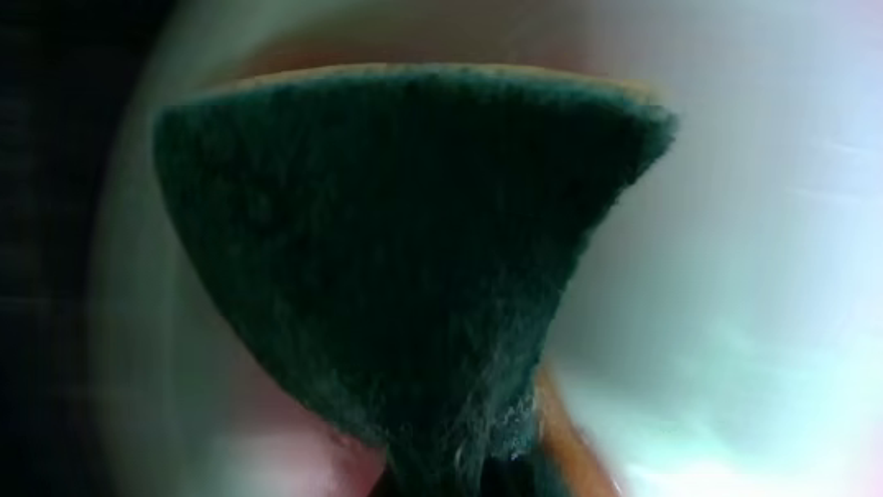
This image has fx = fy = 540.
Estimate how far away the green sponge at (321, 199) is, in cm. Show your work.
True span ~ 7.9 cm
Endpoints: (155, 121), (556, 309)
Apparent span = sqrt((556 - 155)**2 + (309 - 121)**2) = 443 px
Depth = focal length * true span / apparent span = 540 * 7.9 / 443 = 9.6 cm
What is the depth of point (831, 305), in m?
0.097
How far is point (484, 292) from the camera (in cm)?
9.2
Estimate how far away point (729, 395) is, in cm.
10.4
